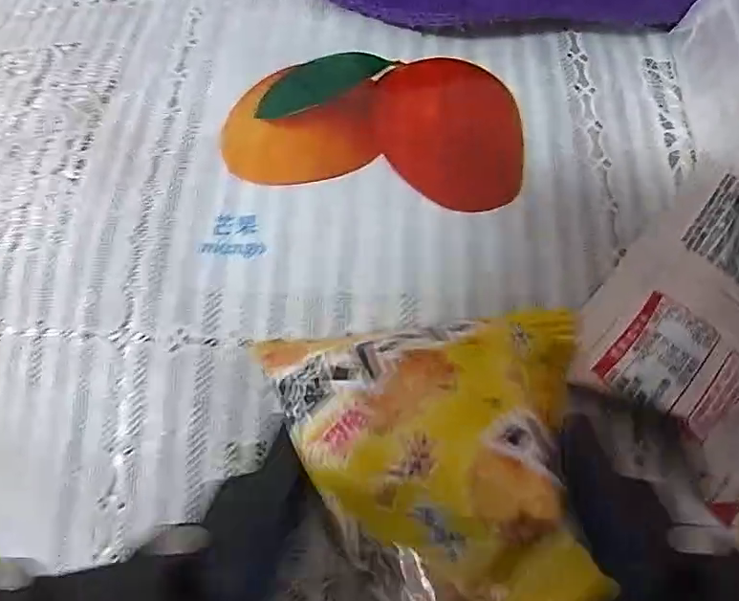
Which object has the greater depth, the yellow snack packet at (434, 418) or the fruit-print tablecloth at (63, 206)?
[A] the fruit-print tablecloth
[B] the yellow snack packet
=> [A]
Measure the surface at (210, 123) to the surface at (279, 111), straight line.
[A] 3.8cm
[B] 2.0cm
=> [B]
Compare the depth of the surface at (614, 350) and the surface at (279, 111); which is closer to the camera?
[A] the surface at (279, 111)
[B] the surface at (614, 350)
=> [B]
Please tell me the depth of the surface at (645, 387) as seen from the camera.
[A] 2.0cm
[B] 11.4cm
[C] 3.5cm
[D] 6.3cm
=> [B]
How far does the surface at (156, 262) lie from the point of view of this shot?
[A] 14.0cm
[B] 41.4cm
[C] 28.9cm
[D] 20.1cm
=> [A]
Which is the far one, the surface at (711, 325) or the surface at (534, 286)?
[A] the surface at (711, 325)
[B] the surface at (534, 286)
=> [B]
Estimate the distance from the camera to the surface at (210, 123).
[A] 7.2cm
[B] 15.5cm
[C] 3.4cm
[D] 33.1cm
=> [B]
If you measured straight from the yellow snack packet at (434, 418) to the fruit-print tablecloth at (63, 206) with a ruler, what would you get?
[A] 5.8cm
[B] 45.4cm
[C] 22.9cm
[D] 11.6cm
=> [D]
